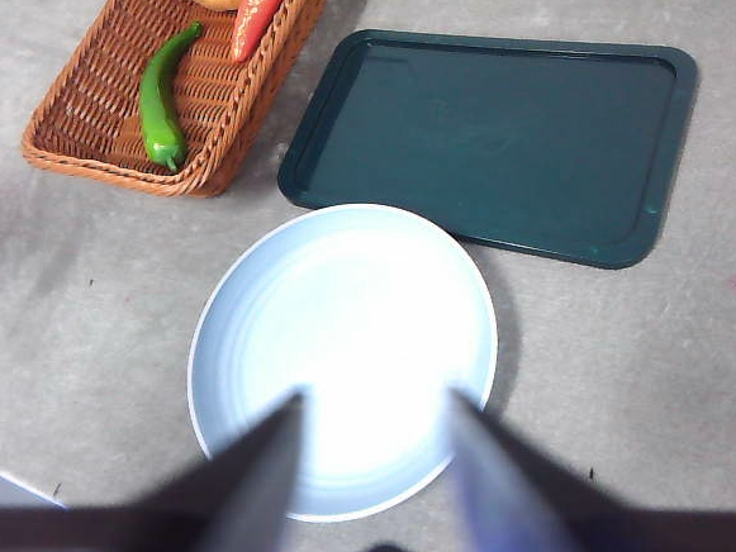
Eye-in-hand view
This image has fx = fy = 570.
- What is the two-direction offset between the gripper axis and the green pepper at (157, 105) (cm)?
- Left by 17.3 cm, up by 4.3 cm.
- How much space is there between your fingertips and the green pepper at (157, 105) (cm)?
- Approx. 40.3 cm.
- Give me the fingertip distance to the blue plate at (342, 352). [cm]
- Approx. 24.0 cm.
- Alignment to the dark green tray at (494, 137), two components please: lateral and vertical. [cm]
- Right by 8.2 cm, up by 2.7 cm.
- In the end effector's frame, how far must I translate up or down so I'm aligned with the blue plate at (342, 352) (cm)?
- Down by 10.2 cm.
